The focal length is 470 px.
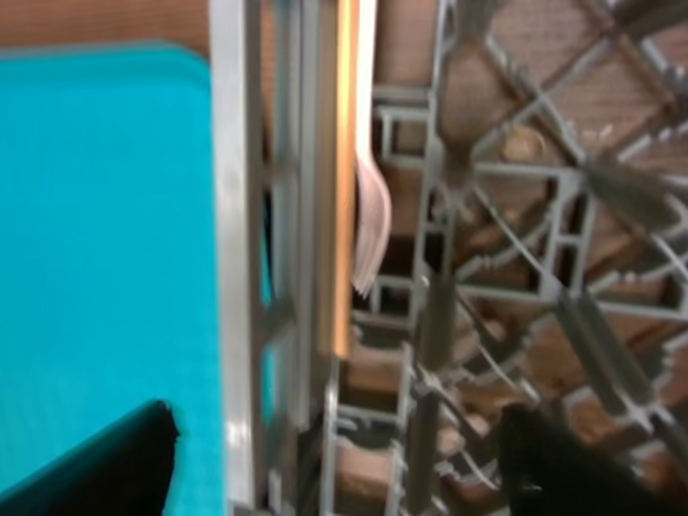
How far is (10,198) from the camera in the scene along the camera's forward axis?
0.861 feet

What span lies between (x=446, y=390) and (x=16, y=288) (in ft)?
0.856

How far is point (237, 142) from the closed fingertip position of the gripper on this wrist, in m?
0.069

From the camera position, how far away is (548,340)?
8.16 inches

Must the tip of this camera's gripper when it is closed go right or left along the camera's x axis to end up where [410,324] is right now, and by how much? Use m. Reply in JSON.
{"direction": "right", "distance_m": 0.032}

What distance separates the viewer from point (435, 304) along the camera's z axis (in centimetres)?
20.1

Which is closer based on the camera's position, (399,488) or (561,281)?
(561,281)

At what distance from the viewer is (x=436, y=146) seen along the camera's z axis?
18.6 cm

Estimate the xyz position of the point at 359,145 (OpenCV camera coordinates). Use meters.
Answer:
(0.006, -0.042, 0.174)

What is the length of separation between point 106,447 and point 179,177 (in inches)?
7.13

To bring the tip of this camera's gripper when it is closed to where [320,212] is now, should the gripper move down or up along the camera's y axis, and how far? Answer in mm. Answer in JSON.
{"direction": "up", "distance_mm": 51}

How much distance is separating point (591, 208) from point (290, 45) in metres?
0.127

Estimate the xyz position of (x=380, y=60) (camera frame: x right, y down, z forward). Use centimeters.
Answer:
(1.5, -7.9, 18.5)

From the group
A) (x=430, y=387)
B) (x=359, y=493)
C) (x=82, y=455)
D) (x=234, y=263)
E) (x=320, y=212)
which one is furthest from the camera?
(x=359, y=493)

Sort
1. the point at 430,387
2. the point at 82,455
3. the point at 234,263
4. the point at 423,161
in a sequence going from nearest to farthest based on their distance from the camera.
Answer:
the point at 82,455, the point at 234,263, the point at 423,161, the point at 430,387

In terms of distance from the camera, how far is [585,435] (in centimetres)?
21.8

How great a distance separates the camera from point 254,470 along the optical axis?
148mm

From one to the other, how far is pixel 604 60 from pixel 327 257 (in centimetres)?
12.4

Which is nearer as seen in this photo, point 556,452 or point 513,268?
point 556,452

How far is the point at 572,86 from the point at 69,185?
24.8cm

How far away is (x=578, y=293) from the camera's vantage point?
18.9 cm

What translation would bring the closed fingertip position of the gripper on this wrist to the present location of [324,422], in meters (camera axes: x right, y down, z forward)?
(-0.008, 0.047, 0.136)

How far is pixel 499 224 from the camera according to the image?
0.191 meters

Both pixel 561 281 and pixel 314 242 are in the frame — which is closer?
pixel 314 242

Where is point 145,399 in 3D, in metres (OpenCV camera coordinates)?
(-0.120, 0.085, 0.278)

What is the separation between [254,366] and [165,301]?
0.136 m

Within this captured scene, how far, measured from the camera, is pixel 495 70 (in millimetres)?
177
